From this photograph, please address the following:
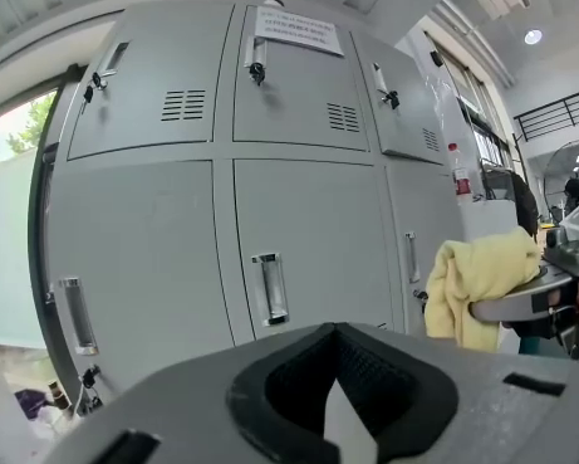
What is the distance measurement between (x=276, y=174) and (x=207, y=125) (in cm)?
13.8

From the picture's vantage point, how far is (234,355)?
0.078 meters

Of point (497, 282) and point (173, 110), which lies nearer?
point (497, 282)

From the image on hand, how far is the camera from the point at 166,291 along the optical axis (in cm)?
24.6

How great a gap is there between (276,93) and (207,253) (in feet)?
0.985

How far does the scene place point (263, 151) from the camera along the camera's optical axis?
29.8 centimetres

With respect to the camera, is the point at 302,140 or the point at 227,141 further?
the point at 302,140

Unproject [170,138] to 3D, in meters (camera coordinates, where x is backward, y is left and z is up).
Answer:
(-0.264, 0.189, 0.140)

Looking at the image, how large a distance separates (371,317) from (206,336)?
28.0 cm

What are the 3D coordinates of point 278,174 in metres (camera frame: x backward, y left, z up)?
(-0.301, 0.020, 0.092)

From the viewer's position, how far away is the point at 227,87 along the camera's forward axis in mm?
291

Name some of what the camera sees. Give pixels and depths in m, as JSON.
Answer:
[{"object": "lockers", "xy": [304, 225], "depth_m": 0.304}]

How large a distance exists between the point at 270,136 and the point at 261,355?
31.2 centimetres

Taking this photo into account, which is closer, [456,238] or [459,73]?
[456,238]

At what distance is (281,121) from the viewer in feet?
1.016

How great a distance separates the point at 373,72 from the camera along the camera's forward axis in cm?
36.9

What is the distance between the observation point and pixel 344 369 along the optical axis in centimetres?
8.8

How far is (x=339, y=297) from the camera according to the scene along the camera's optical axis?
1.007ft
